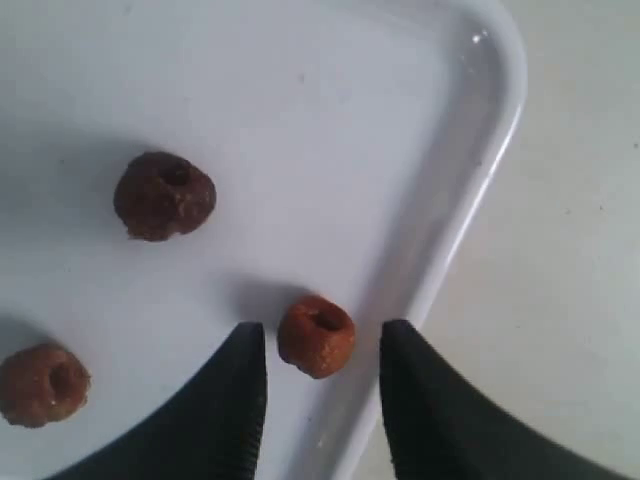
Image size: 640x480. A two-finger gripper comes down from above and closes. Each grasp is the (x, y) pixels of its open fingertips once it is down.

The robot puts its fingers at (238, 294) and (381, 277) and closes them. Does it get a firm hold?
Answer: No

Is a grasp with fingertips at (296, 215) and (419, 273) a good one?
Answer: No

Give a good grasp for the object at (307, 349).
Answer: [[244, 335], [384, 319]]

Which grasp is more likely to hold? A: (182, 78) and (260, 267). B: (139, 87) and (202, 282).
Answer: B

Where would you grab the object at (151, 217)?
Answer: [[111, 130], [228, 247]]

